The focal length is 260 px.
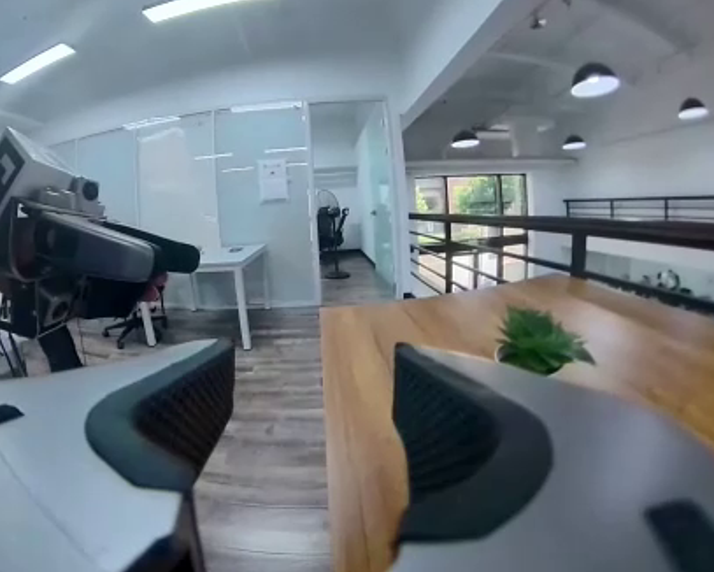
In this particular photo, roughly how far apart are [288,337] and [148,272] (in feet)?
7.653

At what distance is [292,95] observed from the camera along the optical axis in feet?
7.920

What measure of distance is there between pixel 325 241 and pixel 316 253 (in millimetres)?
2243

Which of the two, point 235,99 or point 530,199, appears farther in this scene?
point 530,199

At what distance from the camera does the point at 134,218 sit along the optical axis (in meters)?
2.490

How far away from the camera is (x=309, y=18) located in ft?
6.838

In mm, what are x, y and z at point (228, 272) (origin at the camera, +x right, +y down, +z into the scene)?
(-1454, -105, 2819)

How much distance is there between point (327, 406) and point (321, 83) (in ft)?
10.455

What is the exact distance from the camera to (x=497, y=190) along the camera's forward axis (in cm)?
615.0

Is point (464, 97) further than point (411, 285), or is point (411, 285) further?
point (464, 97)

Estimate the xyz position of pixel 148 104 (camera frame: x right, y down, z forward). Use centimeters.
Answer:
(-258.7, -215.2, 212.7)

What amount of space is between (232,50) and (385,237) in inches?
123.66

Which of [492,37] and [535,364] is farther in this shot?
[492,37]

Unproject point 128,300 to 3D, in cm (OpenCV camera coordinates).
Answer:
(-19.3, 2.4, 18.2)

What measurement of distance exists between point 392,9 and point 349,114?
4.937 ft

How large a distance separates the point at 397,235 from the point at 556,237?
5.287m

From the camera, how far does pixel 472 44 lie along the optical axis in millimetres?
1266

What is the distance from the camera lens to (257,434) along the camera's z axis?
1.302 m

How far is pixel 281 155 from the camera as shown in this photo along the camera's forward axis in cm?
260.1

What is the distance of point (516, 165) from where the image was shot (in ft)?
18.580

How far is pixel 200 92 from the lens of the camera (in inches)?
87.23

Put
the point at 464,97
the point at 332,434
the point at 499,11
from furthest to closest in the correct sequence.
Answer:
the point at 464,97 → the point at 499,11 → the point at 332,434

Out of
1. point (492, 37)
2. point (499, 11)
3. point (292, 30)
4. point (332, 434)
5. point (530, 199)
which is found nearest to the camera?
point (332, 434)
